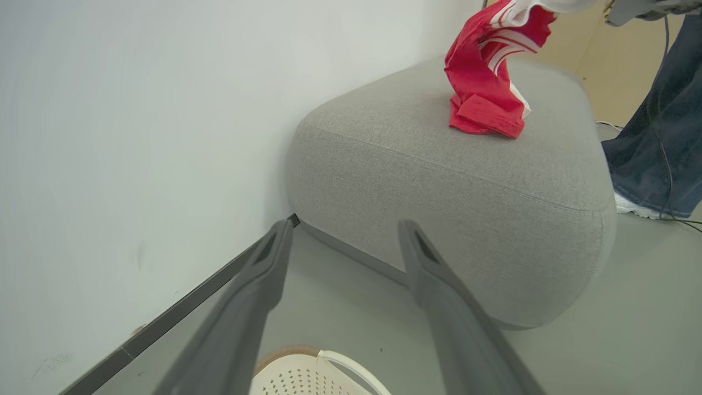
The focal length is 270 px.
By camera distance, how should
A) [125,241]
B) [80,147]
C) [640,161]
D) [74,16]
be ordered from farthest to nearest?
[640,161], [125,241], [80,147], [74,16]

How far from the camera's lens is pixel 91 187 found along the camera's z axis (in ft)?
1.066

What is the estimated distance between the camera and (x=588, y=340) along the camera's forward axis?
1.683 ft

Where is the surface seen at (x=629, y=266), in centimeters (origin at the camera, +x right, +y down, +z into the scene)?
(73.2, 20.1, 66.4)

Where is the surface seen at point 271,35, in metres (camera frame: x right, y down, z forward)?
(-0.137, -0.267, 0.453)

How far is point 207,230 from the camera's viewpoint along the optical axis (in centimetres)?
50.3

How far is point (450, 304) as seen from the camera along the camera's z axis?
72 millimetres

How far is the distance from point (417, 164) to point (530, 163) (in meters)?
0.152

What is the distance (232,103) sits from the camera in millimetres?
448

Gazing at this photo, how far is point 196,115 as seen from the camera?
40.3cm

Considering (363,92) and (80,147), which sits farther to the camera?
(363,92)

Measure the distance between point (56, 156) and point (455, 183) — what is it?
0.495 meters

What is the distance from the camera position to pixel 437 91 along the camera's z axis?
55.4 centimetres

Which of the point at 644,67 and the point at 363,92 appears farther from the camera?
the point at 644,67

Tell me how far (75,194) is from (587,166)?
67.8 centimetres

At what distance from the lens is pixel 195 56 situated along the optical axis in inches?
14.56

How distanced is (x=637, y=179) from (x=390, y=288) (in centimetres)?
83.5

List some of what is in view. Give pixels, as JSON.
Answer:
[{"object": "grey floor", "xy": [647, 286]}]
